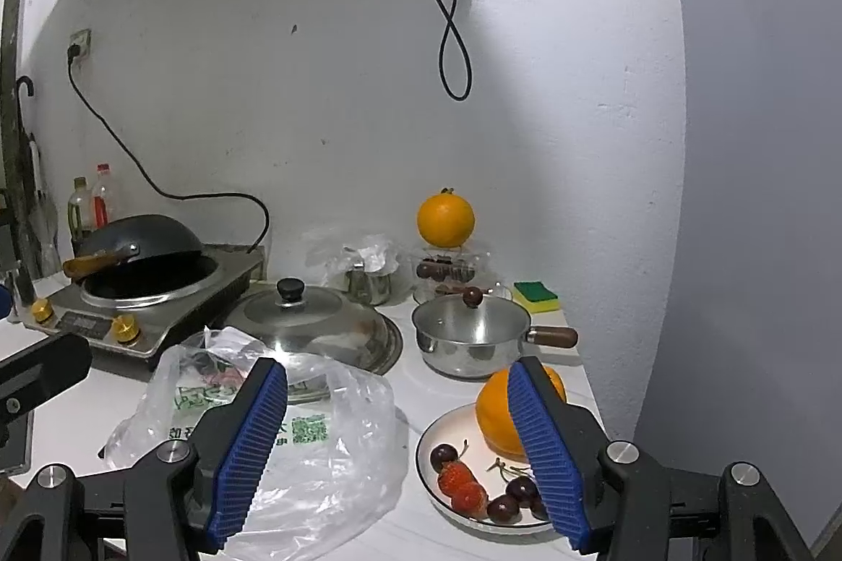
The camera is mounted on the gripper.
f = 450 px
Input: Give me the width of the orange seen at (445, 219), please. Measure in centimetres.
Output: About 9.1 cm, judging by the image.
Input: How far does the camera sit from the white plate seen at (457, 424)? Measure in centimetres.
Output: I'd say 45.4 cm.
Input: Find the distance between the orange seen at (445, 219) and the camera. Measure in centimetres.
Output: Somewhere near 70.1 cm.
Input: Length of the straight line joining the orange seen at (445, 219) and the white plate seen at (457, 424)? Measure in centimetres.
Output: About 34.2 cm.
